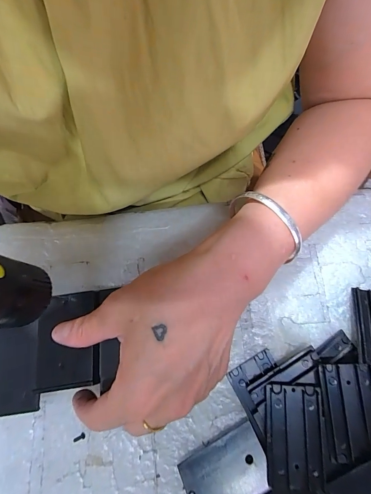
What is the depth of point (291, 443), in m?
0.178
